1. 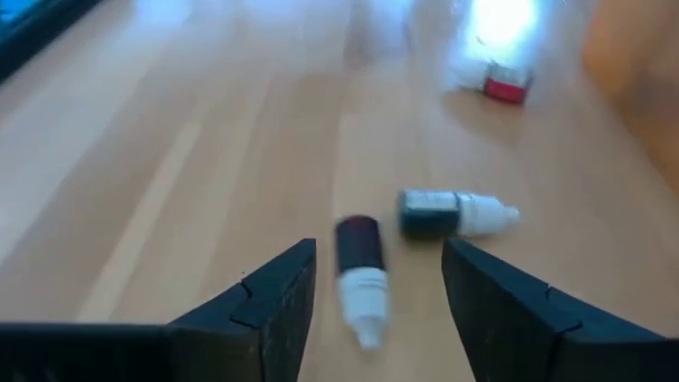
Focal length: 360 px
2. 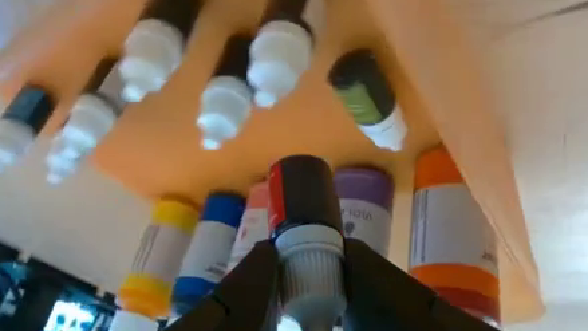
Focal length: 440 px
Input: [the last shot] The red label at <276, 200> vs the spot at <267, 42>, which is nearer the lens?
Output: the red label at <276, 200>
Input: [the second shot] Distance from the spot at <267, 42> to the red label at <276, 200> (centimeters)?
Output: 5.6 cm
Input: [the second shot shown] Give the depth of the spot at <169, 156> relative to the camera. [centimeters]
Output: 25.9 cm
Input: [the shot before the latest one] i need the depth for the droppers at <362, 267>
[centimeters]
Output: 12.7 cm
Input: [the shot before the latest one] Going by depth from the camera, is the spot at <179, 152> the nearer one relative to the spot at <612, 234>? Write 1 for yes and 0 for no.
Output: 0
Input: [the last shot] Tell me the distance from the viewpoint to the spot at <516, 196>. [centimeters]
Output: 22.0 cm
